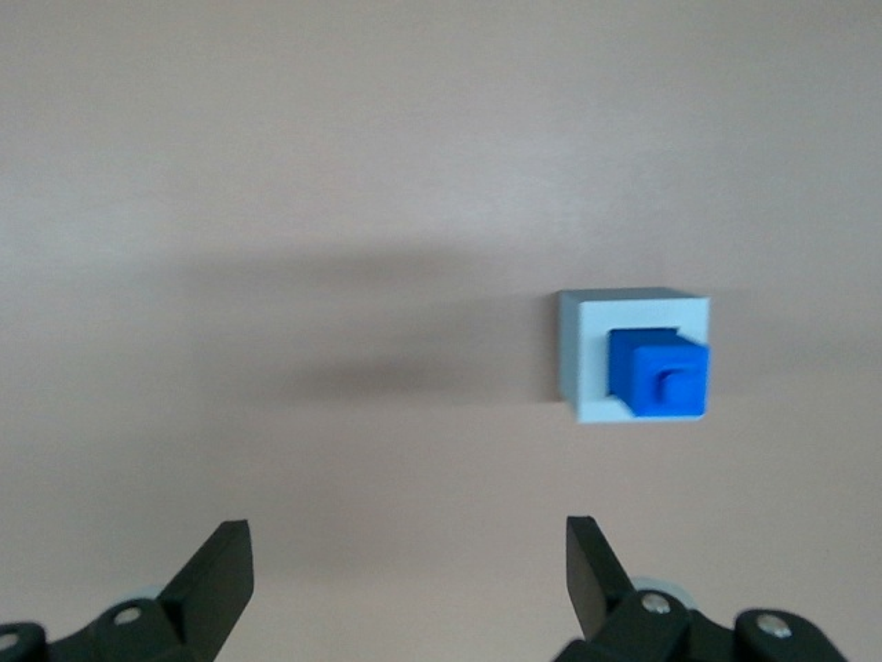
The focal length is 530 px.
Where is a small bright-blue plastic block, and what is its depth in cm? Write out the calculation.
Pixel: (656, 366)
Edge pixels: (609, 372), (707, 372)
Apparent span = 707 - 609 = 98 px
True span ≈ 6.5 cm
Depth = focal length * true span / apparent span = 530 * 6.5 / 98 = 35.2 cm
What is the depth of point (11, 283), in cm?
45.9
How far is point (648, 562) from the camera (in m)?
0.49
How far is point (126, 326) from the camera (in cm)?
46.4
